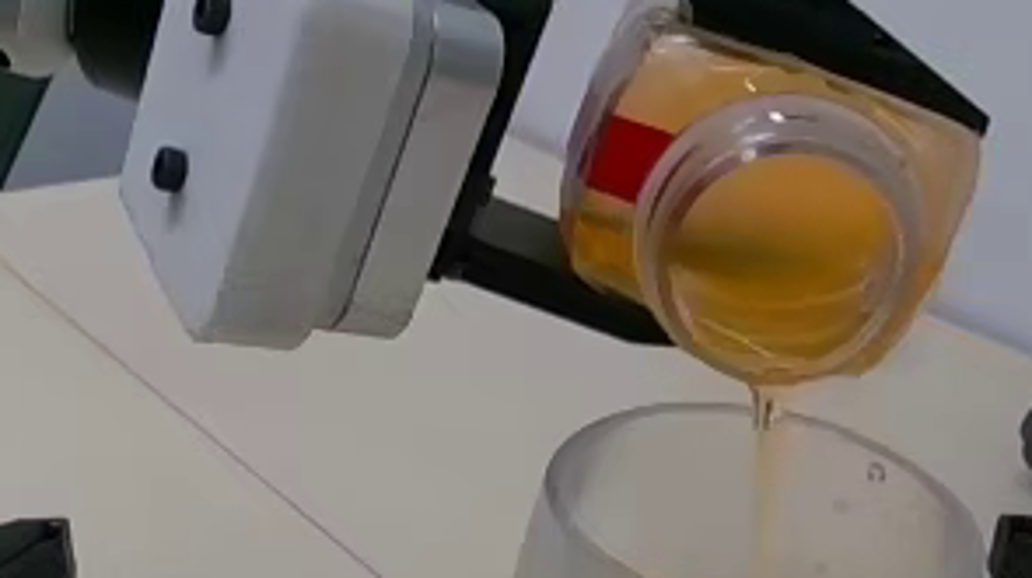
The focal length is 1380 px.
Operator: How wide should I open the fingers to get around the bottle? Measure in centimetres. No need to be exact.
Robot: about 5 centimeters
Operator: What depth would a depth sensor at the camera report for the bottle? Measure in centimetres. No need to be exact.
Robot: about 18 centimeters
